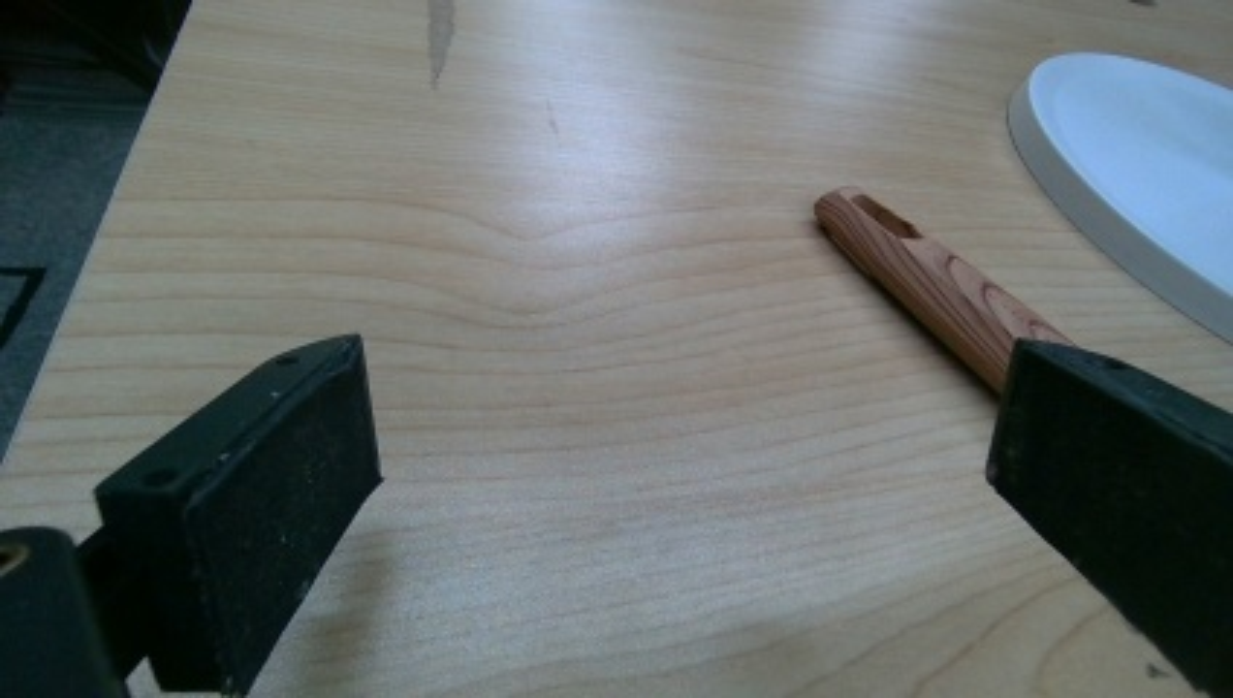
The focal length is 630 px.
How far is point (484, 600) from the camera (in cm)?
10.6
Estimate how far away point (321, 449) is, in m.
0.07
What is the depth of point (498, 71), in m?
0.20
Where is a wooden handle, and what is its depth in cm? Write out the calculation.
Position in the image: (972, 315)
Opposite edges: (909, 310), (957, 255)
Size in pixels = √((957 − 909)² + (310 − 255)²) = 73 px
Actual size ≈ 1.9 cm
Distance = focal length × actual size / size in pixels = 630 × 1.9 / 73 = 16.4 cm
